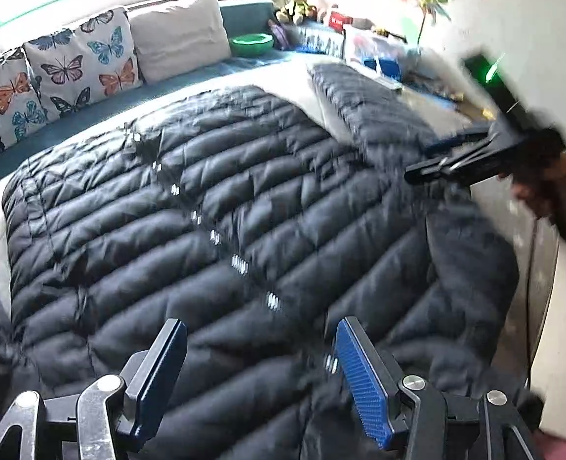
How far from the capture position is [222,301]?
0.742 feet

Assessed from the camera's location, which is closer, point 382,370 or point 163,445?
point 382,370

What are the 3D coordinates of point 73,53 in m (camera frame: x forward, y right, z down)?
(1.117, -1.082, -0.960)

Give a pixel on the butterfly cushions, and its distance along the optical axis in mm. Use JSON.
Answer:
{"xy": [62, 67], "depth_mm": 1115}

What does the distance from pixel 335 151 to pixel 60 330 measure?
1.159ft

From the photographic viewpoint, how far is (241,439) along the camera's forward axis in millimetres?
159

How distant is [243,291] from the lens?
0.767 feet

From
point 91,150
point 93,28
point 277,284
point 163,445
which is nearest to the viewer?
point 163,445

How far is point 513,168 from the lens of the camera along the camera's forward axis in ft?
0.67

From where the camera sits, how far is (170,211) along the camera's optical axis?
285 mm

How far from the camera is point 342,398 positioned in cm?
18.0

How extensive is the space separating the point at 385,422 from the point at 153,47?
6.523 feet

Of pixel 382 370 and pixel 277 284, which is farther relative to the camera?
pixel 277 284

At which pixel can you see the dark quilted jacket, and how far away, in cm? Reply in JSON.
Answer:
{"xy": [210, 236], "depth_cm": 27.0}

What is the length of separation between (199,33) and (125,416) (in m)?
2.11

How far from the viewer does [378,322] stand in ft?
0.72

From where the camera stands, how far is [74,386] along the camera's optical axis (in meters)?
0.17

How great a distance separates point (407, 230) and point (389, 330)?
0.11 m

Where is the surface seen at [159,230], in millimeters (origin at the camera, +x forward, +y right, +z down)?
(266, -115, 0)
